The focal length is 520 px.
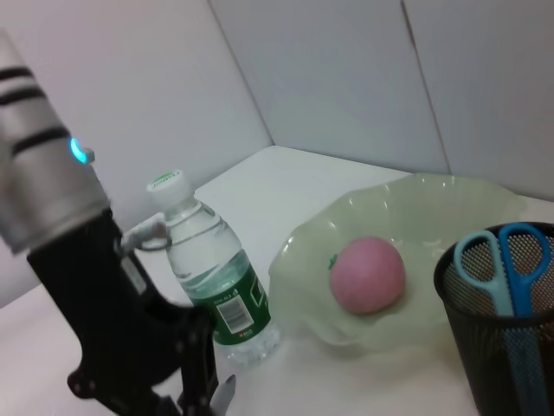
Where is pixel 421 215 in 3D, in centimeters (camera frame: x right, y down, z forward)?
(13.3, 0.6, 50.7)

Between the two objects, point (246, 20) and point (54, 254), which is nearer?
point (54, 254)

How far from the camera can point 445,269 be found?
0.309 m

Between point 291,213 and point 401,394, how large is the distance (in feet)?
1.110

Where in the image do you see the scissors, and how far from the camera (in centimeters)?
[502,268], 30.9 centimeters

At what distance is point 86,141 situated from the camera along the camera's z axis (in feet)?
2.678

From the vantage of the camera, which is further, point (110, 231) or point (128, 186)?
point (128, 186)

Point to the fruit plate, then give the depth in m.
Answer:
(434, 209), 0.499 m

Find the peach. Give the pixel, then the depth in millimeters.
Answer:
(369,276), 425 millimeters

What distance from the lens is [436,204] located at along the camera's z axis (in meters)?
0.499

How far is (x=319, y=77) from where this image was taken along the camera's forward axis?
2.287 feet

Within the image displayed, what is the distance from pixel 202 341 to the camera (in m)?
0.326

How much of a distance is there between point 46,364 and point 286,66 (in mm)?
490

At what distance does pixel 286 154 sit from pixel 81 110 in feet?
1.058

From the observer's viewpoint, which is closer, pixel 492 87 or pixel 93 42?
pixel 492 87

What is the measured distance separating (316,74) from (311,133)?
0.396 feet

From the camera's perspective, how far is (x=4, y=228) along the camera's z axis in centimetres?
29.0

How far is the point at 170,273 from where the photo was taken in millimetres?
667

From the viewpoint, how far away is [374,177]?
2.223 feet

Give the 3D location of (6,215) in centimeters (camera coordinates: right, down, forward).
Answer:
(-15.0, 0.3, 28.7)
